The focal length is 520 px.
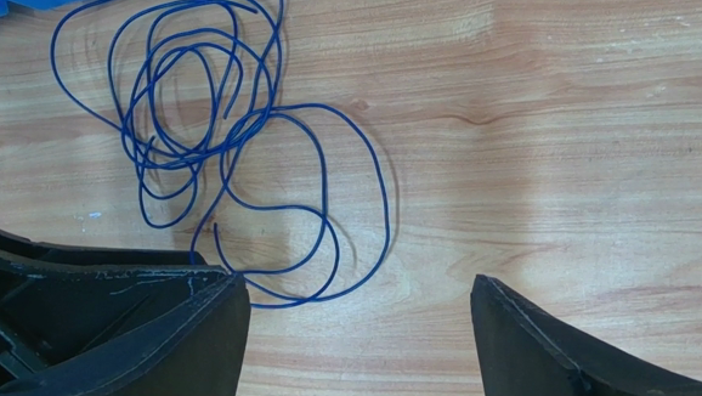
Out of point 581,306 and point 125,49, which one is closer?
point 581,306

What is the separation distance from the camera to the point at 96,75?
0.311 meters

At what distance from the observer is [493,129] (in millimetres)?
250

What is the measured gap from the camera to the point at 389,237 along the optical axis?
26.8cm

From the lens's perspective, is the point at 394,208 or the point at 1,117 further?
the point at 1,117

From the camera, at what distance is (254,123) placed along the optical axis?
282mm

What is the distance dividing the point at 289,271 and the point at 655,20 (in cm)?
21.1

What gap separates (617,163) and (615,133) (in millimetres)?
14

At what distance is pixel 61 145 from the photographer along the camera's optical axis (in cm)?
32.2

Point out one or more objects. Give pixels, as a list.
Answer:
- cable [216,152]

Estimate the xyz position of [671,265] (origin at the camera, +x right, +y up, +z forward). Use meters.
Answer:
(0.146, -0.031, 0.232)

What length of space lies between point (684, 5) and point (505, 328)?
193 millimetres

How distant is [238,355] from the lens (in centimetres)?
13.4

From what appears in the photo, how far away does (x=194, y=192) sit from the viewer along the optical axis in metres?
0.297

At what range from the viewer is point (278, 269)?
0.287m

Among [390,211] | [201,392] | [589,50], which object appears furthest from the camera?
[390,211]

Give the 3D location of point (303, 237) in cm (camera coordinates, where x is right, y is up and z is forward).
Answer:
(-2.6, -2.2, 28.2)

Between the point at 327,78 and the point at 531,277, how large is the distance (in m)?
0.142
